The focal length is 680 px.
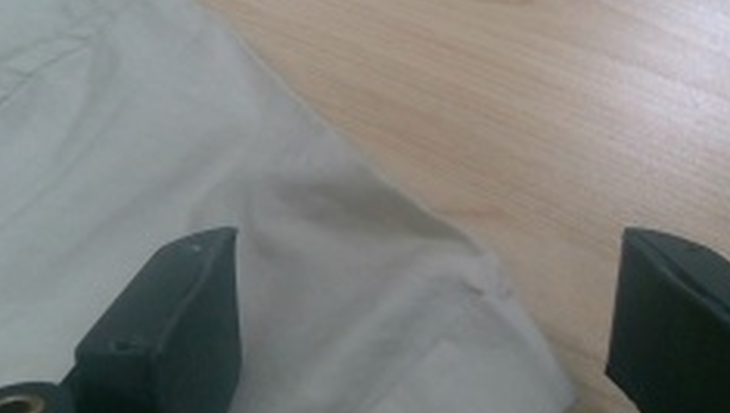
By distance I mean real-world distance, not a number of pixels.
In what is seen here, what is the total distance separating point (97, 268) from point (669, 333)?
0.303ft

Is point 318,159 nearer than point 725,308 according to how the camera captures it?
No

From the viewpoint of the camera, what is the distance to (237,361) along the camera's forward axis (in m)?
0.092

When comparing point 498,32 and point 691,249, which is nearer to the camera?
point 691,249

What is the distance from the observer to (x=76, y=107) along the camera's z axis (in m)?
0.141

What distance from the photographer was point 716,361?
72 mm

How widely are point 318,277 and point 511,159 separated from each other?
0.186ft

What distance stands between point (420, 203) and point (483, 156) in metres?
0.018

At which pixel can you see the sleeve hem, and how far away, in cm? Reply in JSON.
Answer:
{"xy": [445, 374], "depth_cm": 9.2}

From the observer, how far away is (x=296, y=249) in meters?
0.107

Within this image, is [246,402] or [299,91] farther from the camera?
[299,91]

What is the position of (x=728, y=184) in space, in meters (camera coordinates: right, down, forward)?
(0.075, -0.004, 0.139)

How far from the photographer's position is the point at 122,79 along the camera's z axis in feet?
0.474

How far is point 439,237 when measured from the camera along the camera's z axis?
123 millimetres

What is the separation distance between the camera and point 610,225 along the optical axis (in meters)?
0.132

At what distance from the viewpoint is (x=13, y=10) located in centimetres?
15.5

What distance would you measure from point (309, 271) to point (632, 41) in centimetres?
10.5

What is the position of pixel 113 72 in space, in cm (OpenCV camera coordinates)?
(-5.4, -2.8, 14.5)
